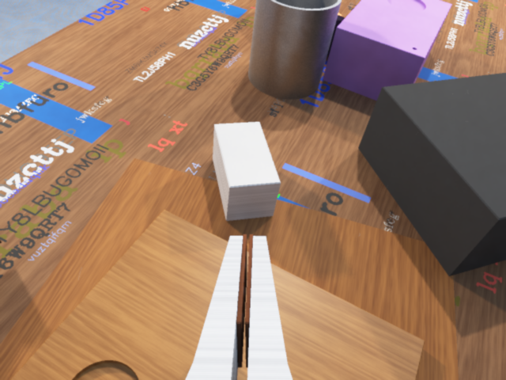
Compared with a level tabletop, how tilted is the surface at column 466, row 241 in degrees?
roughly 90 deg
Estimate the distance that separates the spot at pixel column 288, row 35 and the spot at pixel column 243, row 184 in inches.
roughly 7in
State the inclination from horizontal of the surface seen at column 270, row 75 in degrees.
roughly 90 deg
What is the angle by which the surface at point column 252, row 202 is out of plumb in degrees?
roughly 0 deg
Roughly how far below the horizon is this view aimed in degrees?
roughly 48 deg
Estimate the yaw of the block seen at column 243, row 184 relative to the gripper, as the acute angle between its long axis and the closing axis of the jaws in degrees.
roughly 77 deg
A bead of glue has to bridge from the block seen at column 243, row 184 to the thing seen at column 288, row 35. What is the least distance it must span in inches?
roughly 4in
